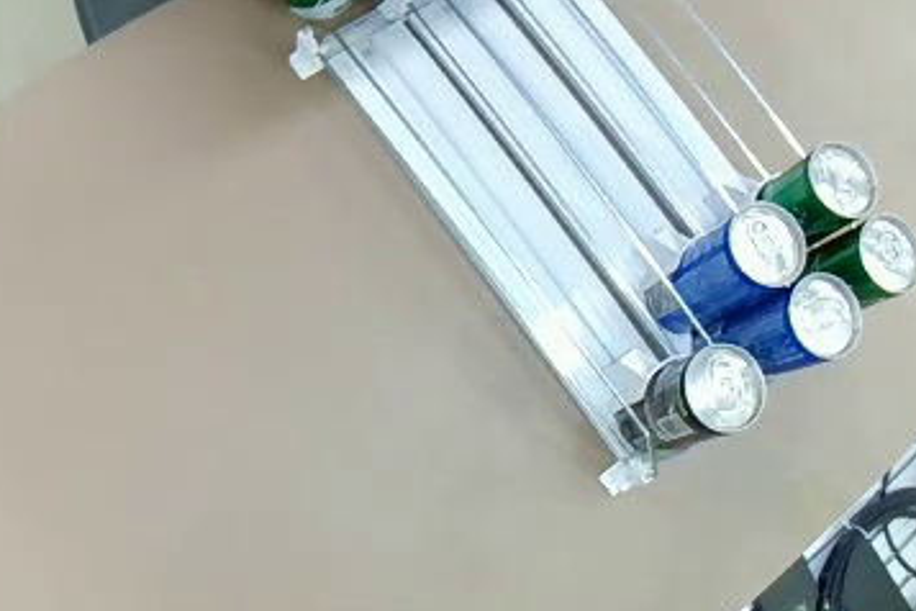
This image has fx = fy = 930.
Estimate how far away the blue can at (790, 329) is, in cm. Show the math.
Physical size ≈ 4.2 cm
Edges: (774, 299), (809, 362)
Size in pixels = sqrt((809 - 774)^2 + (362 - 299)^2) = 72 px
Distance from the camera = focal length * physical size / size in pixels = 930 * 4.2 / 72 = 54.2 cm
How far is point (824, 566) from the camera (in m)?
0.81
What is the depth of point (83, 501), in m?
0.56
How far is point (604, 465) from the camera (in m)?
0.63
